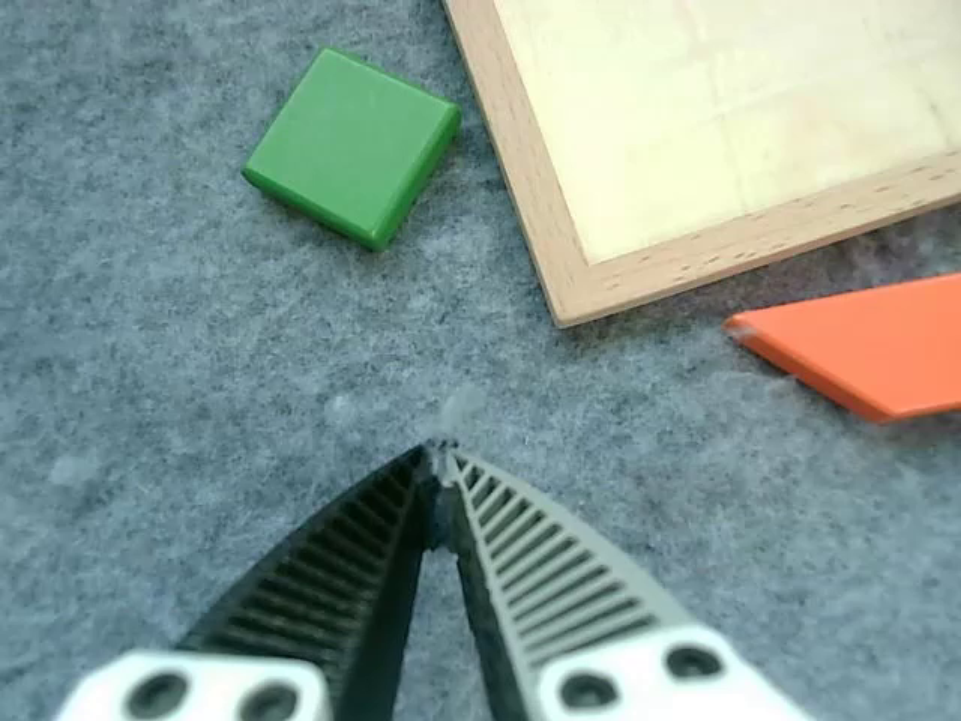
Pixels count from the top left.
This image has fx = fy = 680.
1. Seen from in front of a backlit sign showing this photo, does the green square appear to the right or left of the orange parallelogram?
left
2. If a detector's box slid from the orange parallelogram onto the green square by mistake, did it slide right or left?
left
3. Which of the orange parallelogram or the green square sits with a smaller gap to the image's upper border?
the green square
